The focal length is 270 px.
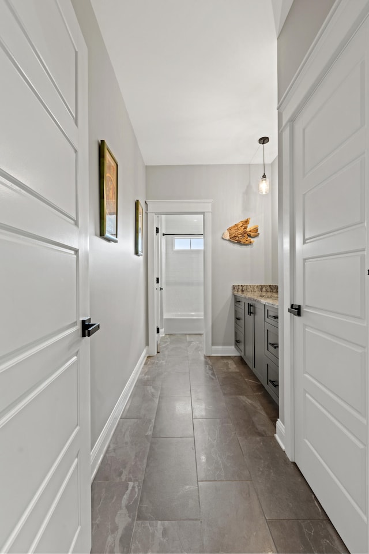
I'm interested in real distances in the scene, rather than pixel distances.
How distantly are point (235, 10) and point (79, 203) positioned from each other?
1570 millimetres

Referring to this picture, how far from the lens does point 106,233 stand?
174cm

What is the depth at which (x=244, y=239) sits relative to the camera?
375 centimetres

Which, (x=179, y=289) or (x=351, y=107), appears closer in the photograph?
(x=351, y=107)

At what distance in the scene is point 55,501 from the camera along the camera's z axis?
30.4 inches

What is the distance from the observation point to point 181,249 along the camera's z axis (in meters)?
5.43

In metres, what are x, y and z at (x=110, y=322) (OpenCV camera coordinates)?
(-0.52, 0.32, 1.92)

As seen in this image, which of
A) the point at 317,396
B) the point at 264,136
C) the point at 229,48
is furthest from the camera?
the point at 264,136

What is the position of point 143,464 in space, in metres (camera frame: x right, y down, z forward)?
(-0.24, 1.09, 1.58)

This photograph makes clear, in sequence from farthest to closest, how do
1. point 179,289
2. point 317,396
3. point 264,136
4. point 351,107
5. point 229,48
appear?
point 179,289, point 264,136, point 229,48, point 317,396, point 351,107

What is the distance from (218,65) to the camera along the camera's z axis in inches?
78.8

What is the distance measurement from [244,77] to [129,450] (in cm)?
280

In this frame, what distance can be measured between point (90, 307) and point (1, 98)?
1105mm

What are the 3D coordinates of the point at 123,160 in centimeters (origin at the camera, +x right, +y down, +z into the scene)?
(-53, -101, 236)

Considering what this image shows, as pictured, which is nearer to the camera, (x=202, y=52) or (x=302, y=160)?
(x=302, y=160)

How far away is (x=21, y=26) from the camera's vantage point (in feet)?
1.98

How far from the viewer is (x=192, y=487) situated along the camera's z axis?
141cm

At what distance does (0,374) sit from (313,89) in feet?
5.54

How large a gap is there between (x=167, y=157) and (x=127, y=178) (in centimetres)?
118

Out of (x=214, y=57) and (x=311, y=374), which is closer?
(x=311, y=374)

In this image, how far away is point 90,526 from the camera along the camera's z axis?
109cm

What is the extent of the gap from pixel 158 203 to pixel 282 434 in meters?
2.97

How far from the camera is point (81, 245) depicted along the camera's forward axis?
101 cm
